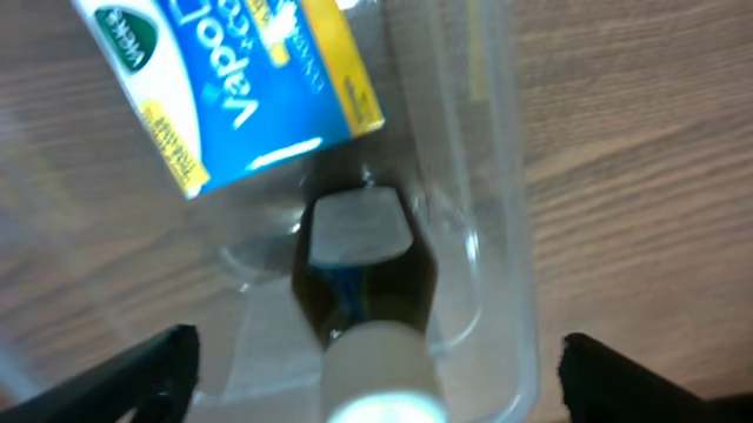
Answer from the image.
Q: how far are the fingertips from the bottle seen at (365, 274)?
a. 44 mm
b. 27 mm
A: b. 27 mm
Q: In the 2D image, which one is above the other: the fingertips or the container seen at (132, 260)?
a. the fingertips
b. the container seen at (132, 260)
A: b. the container seen at (132, 260)
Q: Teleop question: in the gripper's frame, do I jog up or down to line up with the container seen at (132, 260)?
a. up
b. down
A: b. down
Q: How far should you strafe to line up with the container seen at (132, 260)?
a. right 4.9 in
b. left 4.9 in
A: b. left 4.9 in
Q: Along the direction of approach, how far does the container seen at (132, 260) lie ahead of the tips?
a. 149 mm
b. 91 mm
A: b. 91 mm
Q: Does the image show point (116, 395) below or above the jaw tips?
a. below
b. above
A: a. below
